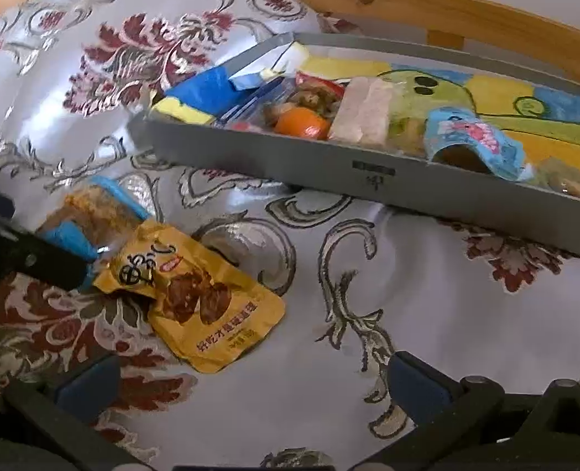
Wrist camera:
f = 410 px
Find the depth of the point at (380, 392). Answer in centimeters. 16.1
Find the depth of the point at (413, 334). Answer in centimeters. 18.5
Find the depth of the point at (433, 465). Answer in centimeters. 5.6
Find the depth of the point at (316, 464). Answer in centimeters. 13.2
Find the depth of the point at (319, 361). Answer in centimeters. 17.7
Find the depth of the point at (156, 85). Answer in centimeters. 34.1
